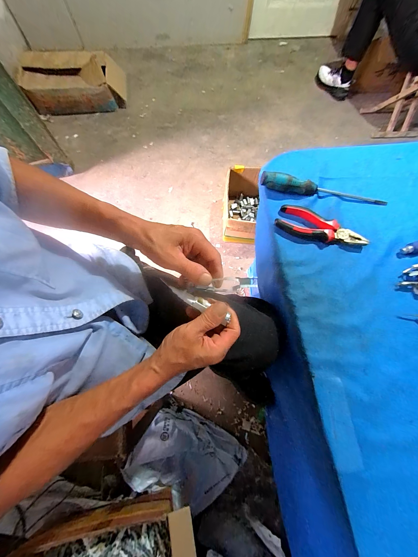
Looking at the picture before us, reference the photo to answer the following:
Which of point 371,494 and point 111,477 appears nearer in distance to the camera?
point 371,494

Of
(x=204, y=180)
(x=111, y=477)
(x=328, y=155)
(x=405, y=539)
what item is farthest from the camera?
(x=204, y=180)

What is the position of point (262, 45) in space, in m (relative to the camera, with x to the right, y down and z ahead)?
(0.409, -1.779, 1.593)

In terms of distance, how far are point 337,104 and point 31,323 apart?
78.43 inches

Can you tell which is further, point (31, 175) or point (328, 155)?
point (328, 155)

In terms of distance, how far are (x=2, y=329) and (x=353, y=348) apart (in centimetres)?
45.1

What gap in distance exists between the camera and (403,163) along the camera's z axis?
1.446 ft

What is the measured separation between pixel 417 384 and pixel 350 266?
200 millimetres

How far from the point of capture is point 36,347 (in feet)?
0.752

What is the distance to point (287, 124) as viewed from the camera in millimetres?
1347

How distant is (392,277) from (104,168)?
4.486 feet

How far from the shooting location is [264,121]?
1.350m

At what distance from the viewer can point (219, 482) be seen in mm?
742

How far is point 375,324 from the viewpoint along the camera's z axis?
0.338 meters

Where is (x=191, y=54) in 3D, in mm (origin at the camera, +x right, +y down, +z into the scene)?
(-124, -1633, 1517)

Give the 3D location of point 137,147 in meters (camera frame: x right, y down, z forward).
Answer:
(-0.432, -0.796, 1.266)

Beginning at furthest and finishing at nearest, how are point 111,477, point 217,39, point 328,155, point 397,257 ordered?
point 217,39
point 111,477
point 328,155
point 397,257

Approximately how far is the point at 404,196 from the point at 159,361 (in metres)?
0.546

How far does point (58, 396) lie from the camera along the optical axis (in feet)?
0.928

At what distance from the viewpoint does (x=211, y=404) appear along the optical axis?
842 millimetres

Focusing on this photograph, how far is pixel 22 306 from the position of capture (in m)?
0.237

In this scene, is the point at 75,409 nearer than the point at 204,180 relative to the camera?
Yes

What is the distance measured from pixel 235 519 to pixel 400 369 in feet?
2.538
